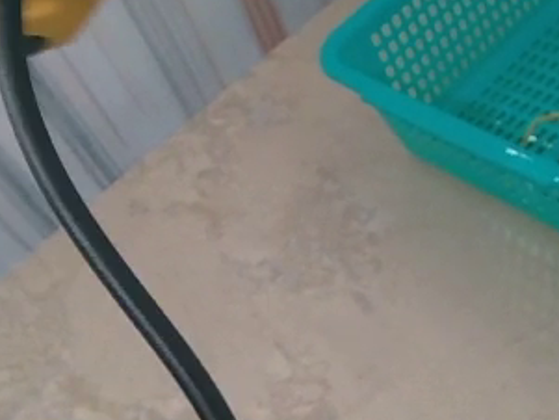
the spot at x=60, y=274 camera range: 61.1cm.
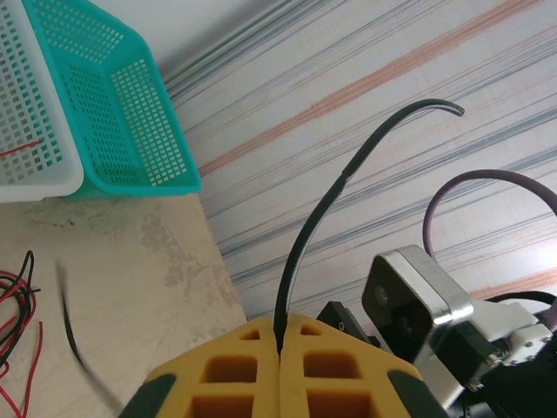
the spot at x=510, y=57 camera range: 67.6cm.
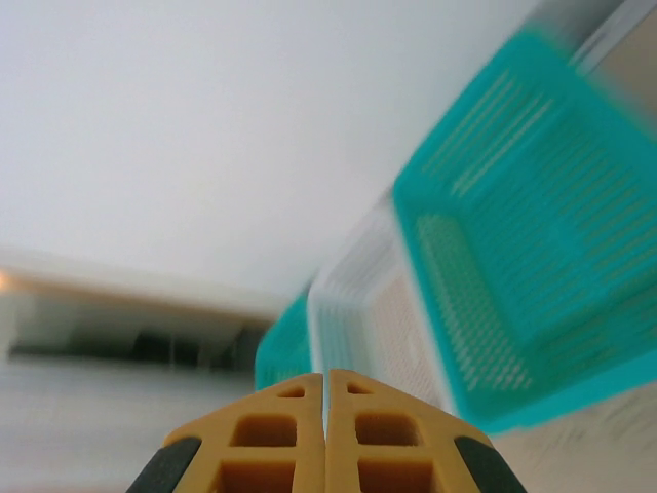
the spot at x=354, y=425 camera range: 6.9cm.
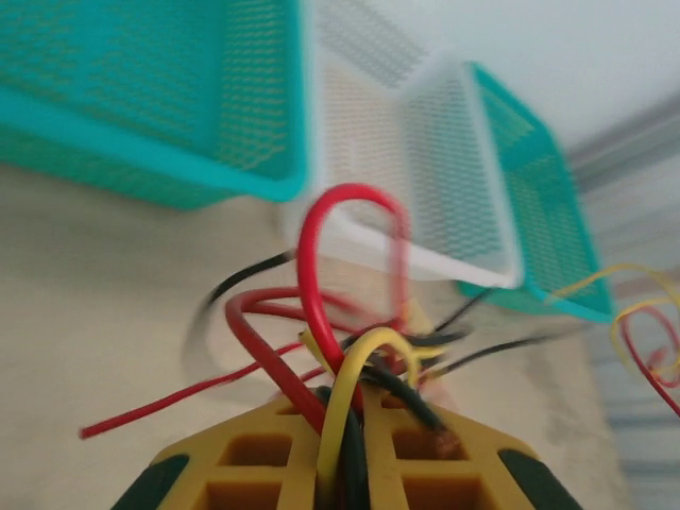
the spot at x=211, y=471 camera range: 6.0cm.
